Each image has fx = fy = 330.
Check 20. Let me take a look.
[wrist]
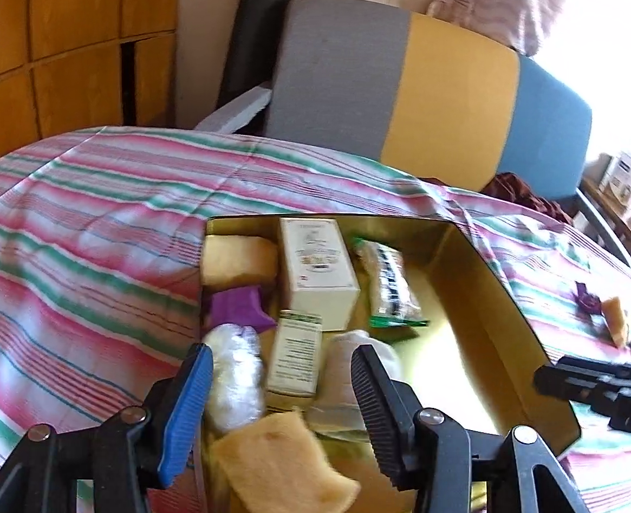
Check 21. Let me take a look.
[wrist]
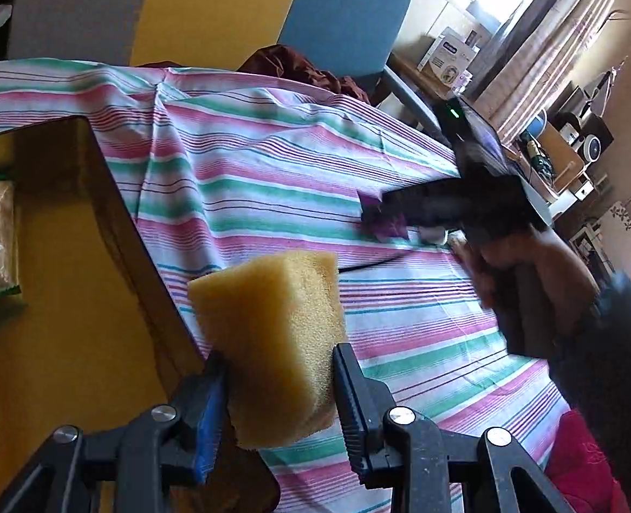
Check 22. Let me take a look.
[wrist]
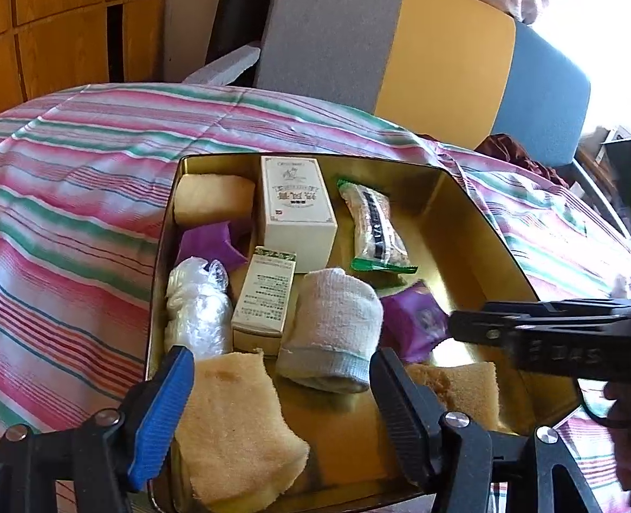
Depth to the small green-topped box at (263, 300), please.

0.199 meters

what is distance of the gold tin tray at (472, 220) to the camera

0.306 meters

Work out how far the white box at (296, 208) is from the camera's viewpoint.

0.242 meters

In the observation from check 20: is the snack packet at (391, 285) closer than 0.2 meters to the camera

nope

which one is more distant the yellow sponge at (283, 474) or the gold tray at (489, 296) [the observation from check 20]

the gold tray

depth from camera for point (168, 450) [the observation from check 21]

0.063 meters

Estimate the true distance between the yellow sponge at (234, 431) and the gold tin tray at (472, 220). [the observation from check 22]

0.285 meters

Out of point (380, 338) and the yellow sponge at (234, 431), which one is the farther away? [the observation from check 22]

point (380, 338)

